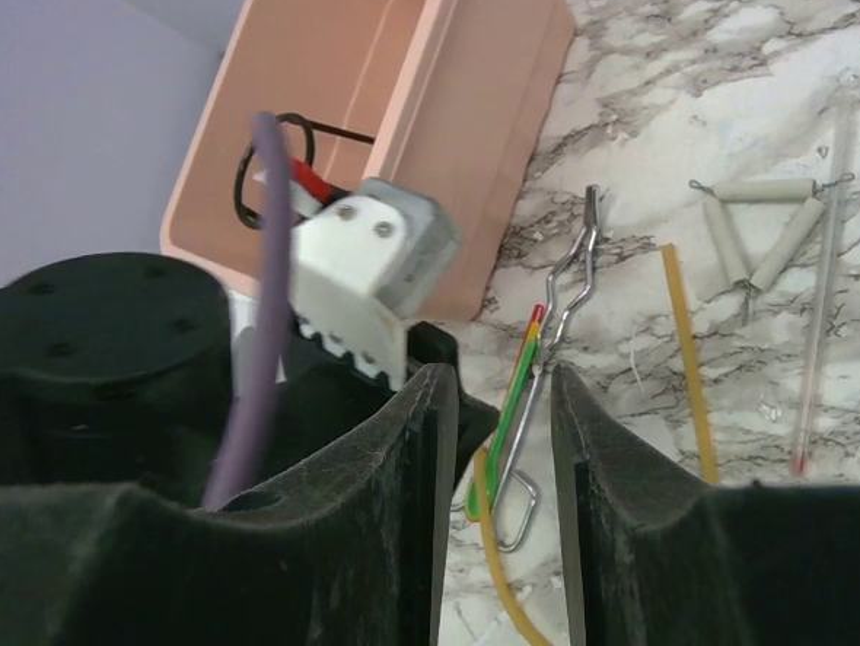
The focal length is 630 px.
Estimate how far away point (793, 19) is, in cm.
37.3
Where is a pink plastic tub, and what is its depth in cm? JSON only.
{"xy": [427, 12], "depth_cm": 33.3}
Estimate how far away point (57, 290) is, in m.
0.166
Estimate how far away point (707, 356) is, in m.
0.355
